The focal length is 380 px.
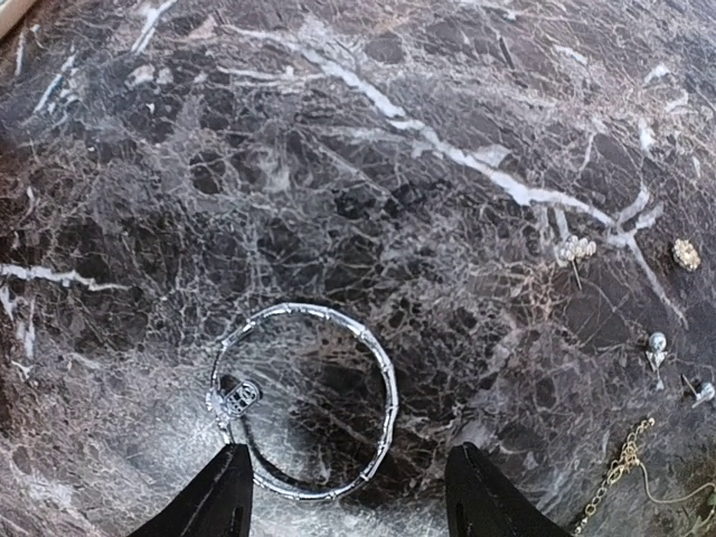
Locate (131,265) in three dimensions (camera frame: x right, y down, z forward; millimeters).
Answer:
(-84, -1, 133)

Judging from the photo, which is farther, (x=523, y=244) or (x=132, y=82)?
(x=132, y=82)

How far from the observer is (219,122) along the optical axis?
0.137 metres

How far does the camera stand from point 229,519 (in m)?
0.079

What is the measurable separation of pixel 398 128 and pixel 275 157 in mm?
45

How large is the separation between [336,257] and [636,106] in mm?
142

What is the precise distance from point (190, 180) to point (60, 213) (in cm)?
7.3

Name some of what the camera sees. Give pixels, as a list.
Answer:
- hoop bracelet (391, 386)
- fine gold chain (621, 471)

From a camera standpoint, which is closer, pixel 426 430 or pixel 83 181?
pixel 426 430

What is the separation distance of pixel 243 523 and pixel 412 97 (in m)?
0.149

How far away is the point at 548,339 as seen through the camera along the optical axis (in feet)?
0.378

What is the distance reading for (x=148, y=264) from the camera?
0.133m

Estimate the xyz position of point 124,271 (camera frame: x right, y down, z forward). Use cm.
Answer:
(-8.7, 0.1, 13.3)

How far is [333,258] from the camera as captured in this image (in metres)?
0.126

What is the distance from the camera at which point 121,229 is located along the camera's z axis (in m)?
0.136

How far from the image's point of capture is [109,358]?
0.426 feet

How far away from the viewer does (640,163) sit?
11.8 centimetres

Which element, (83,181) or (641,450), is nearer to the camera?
(641,450)
